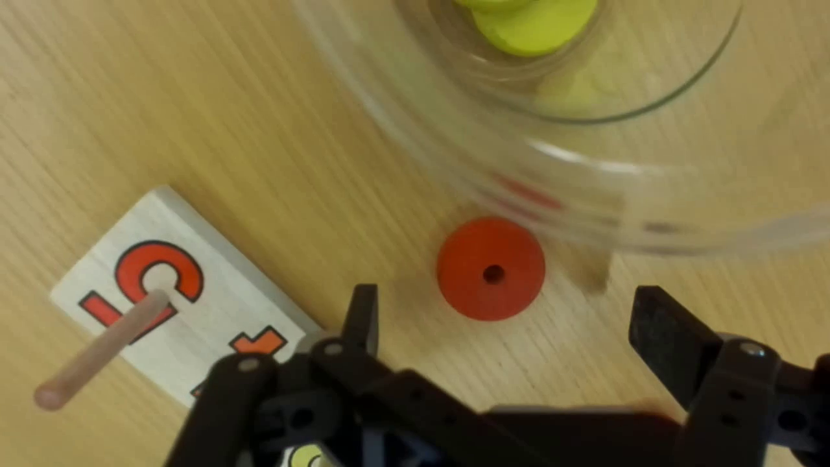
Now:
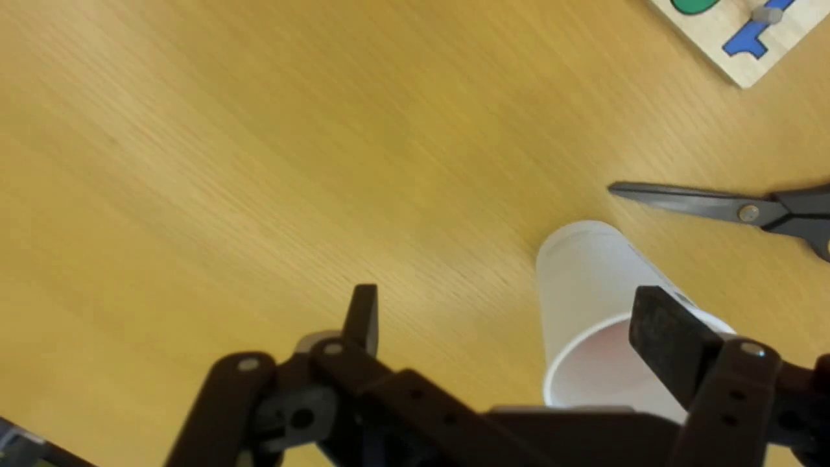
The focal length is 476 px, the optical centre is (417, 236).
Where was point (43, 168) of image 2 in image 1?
out of view
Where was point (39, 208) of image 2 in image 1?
out of view
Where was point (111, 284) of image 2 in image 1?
out of view
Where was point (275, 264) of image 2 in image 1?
out of view
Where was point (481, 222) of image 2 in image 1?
out of view
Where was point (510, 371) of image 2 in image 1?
out of view
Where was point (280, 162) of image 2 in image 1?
out of view
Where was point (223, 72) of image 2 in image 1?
out of view
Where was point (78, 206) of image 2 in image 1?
out of view
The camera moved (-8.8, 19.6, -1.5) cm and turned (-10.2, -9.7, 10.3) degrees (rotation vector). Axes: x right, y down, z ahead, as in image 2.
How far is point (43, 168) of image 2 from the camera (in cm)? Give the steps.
Same point in image 1: out of view, so can't triangulate
Estimated depth ~ 29.7 cm
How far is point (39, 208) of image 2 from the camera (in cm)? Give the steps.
Same point in image 1: out of view, so can't triangulate
Estimated depth ~ 31.1 cm
